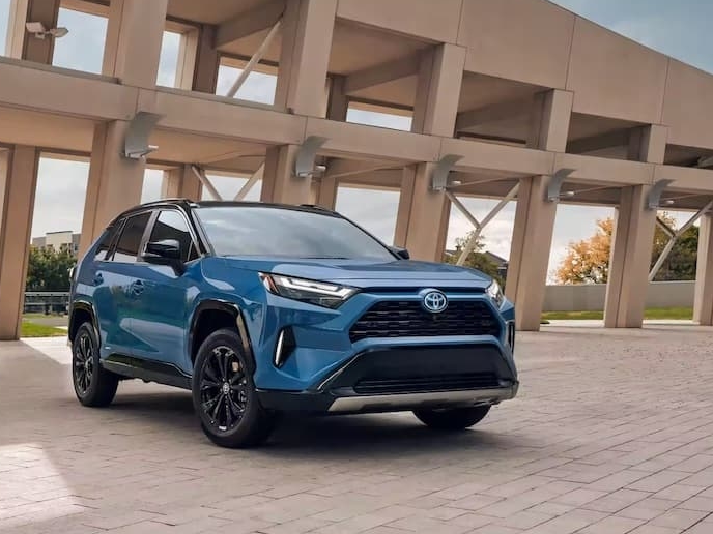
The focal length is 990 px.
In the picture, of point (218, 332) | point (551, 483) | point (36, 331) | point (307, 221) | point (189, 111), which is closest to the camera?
point (551, 483)

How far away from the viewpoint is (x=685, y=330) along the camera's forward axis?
28.2 metres

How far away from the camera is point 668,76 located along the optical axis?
92.4ft

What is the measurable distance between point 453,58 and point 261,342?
17.0 meters

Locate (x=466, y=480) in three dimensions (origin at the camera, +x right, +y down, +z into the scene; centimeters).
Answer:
(66, 129, 601)

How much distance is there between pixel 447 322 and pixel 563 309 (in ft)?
147

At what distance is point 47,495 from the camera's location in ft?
18.1

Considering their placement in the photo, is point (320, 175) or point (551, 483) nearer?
point (551, 483)

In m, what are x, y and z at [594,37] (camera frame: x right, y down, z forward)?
(6.15, -5.95, 26.12)

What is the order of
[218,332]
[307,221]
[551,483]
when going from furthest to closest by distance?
[307,221], [218,332], [551,483]

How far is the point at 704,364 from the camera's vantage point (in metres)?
15.2

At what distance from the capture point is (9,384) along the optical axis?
11548 millimetres

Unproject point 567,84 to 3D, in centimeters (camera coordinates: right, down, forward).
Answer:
(535, -465, 2557)

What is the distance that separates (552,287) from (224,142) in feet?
109

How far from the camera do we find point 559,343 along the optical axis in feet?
68.3

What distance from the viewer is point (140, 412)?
9.24 m

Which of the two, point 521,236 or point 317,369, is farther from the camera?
point 521,236

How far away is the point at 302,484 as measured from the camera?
589 centimetres

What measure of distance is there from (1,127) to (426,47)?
9733 millimetres

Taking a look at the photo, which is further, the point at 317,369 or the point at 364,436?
the point at 364,436

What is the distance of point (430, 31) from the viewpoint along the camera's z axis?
21973mm

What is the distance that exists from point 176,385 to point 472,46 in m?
16.9

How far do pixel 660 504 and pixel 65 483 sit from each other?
11.1 ft
